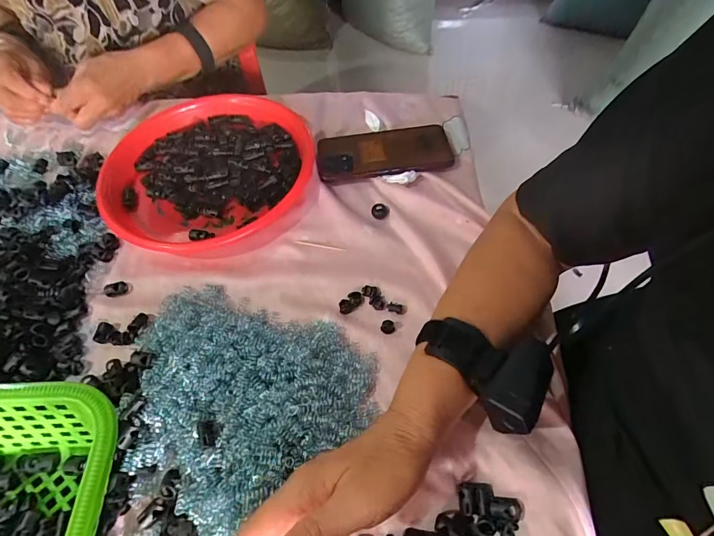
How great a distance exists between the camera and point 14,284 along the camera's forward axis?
376mm

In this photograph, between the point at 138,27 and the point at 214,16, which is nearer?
the point at 138,27

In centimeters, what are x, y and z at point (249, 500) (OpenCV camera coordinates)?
(-7.9, 17.0, 27.9)

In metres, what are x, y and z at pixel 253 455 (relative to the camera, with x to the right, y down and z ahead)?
(-0.079, 0.144, 0.294)

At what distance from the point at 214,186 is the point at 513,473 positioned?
414 millimetres

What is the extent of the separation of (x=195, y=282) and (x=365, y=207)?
20.4 cm

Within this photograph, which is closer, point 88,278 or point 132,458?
point 132,458

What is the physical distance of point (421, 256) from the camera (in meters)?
0.401

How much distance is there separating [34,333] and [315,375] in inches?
10.93

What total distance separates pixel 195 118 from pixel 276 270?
0.284m

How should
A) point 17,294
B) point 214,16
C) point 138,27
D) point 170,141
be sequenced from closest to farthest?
point 17,294 → point 170,141 → point 138,27 → point 214,16

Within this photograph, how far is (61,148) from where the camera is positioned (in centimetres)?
53.2

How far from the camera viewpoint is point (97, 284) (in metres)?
0.410

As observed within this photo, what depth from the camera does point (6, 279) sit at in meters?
0.376

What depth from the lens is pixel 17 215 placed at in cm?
43.3

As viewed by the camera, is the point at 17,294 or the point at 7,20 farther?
the point at 7,20

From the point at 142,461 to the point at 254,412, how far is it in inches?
3.77

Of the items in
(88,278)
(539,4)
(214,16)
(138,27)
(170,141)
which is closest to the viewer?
(88,278)

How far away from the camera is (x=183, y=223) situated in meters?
0.449

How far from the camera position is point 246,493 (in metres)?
0.282

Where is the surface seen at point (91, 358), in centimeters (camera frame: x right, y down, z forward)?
(-25.8, 8.8, 37.3)

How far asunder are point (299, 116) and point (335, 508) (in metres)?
0.455

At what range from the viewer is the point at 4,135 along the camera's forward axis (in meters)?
0.556
